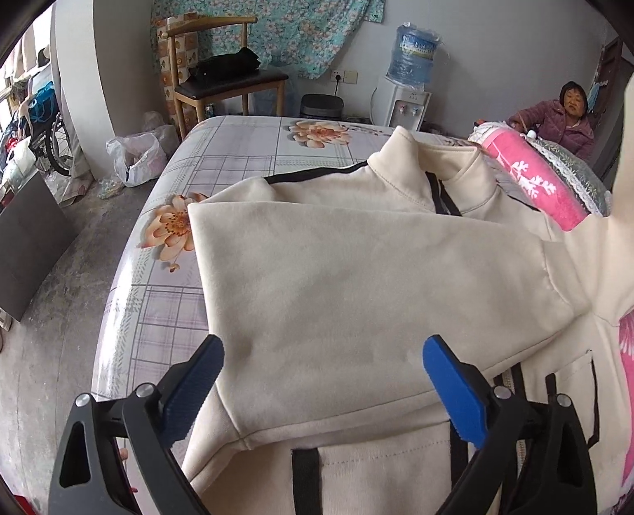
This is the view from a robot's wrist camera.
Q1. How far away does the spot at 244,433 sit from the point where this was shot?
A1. The spot at 244,433 sits 0.109 metres from the camera.

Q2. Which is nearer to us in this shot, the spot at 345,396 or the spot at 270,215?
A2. Out of the spot at 345,396 and the spot at 270,215, closest to the camera is the spot at 345,396.

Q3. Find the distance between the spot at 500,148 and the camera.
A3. Looking through the camera, the spot at 500,148 is about 0.419 metres away.

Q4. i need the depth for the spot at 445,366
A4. The spot at 445,366 is at a depth of 0.082 metres.

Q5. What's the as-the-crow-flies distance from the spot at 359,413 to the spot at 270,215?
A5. The distance separating the spot at 359,413 and the spot at 270,215 is roughly 0.156 metres.

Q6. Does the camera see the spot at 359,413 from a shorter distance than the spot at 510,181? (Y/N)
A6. Y.

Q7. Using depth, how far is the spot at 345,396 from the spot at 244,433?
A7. The 3D distance between the spot at 345,396 and the spot at 244,433 comes to 0.062 metres.

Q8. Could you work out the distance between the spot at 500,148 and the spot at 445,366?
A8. Measured in 3D, the distance from the spot at 500,148 to the spot at 445,366 is 0.570 metres.

